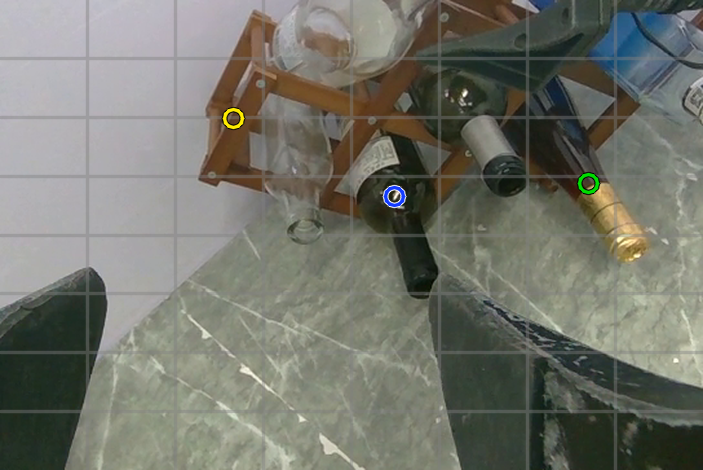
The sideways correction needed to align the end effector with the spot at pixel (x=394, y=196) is 9.9 cm right.
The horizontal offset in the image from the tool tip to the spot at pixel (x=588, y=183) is 25.2 cm right.
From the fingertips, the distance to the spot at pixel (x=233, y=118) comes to 35.2 cm.
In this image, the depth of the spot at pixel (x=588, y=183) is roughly 45.8 cm.
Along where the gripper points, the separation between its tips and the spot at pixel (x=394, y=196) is 25.3 cm.
